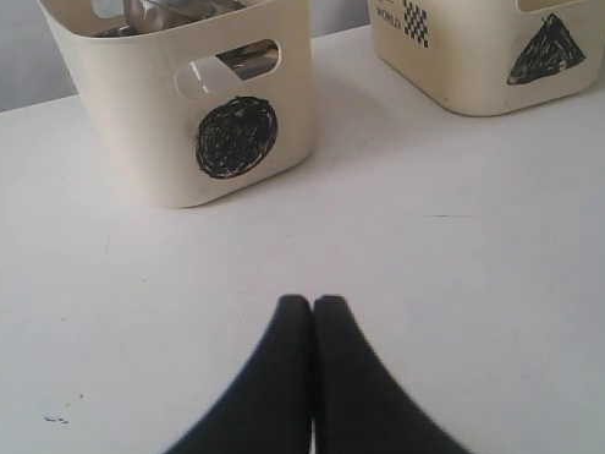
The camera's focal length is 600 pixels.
From the camera's point of view, which is nearer: point x=403, y=87 or point x=564, y=44?
point x=564, y=44
Who's closer to the camera, point x=598, y=103 or point x=194, y=345?
point x=194, y=345
how far between point x=197, y=54 and point x=403, y=87
Report lengths in mm. No need to be exact.
274
Is the distance from the camera to point x=197, y=54 greater than the distance to point x=369, y=202? Return a boolean.
false
How far does the camera sit from point x=446, y=213? Report lengths in mm. No need to be exact.
422
